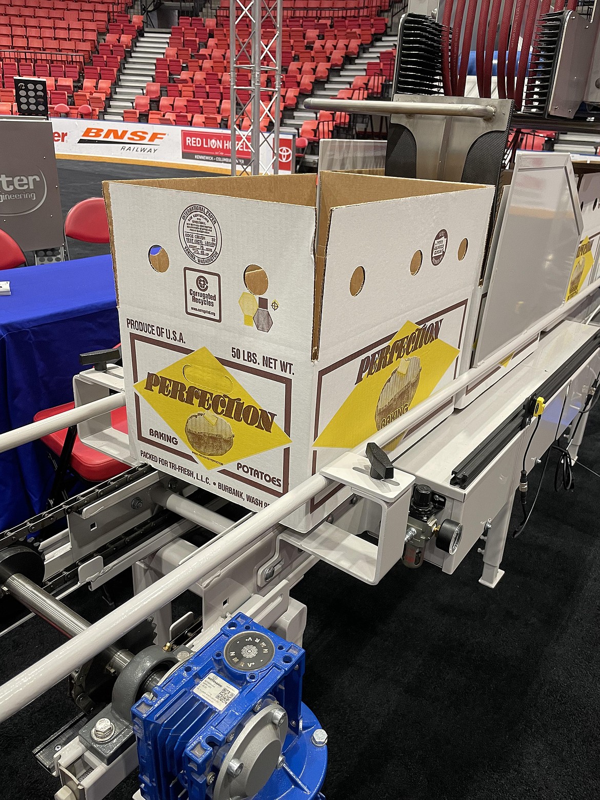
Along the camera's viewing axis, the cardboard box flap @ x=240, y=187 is 1.19 metres out.
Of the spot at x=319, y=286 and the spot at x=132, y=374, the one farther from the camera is the spot at x=132, y=374.
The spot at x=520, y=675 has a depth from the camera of 1.55 metres.
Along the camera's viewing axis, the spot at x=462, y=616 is 1.69 metres out.
